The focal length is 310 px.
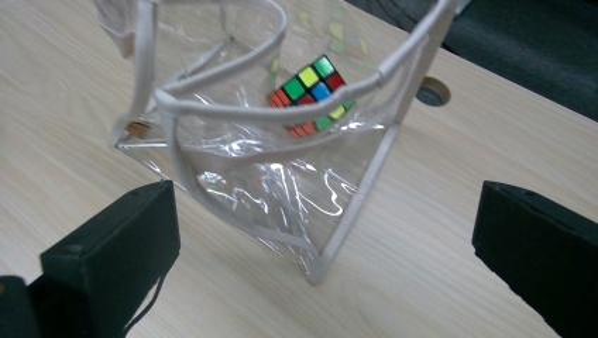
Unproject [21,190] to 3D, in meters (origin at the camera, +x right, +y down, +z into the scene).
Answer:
(-0.259, 0.021, 0.285)

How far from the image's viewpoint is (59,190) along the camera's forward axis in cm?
28.7

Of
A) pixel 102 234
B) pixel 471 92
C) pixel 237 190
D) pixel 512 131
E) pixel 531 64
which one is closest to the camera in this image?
pixel 102 234

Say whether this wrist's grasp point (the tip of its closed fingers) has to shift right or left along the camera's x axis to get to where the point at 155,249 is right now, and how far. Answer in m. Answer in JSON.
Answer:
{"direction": "left", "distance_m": 0.044}

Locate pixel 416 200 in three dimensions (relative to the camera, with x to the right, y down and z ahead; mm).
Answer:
(119, 32, 308)

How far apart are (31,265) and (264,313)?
0.654ft

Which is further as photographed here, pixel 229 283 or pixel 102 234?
pixel 229 283

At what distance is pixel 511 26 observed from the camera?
1.56 meters

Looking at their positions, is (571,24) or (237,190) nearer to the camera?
(237,190)

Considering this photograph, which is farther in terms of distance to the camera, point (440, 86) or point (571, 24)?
point (571, 24)

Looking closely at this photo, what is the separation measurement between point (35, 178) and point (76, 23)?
22.2 cm

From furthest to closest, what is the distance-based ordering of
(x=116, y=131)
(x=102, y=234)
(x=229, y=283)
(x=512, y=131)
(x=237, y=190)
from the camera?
(x=512, y=131) → (x=116, y=131) → (x=237, y=190) → (x=229, y=283) → (x=102, y=234)

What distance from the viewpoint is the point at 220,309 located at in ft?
0.82

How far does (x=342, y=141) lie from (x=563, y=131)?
272 mm

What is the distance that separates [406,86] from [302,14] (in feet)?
0.78

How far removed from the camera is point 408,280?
270 mm

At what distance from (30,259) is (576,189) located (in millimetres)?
532

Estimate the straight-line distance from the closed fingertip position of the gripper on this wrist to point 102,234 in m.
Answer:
0.07

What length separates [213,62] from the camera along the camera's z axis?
0.38 metres

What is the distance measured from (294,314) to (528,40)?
1873 mm

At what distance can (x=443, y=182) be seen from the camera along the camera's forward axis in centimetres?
32.0

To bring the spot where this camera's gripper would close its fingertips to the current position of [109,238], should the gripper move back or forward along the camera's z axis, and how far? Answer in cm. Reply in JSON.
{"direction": "back", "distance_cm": 5.4}

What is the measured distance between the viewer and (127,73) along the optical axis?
35.8 centimetres

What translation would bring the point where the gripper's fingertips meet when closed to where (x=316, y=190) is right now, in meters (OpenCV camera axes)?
(0.009, 0.015, 0.193)

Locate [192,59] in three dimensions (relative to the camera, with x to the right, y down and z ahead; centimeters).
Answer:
(-13.0, -13.4, 37.4)

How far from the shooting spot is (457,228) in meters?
0.30

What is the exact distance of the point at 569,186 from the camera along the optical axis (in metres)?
0.33
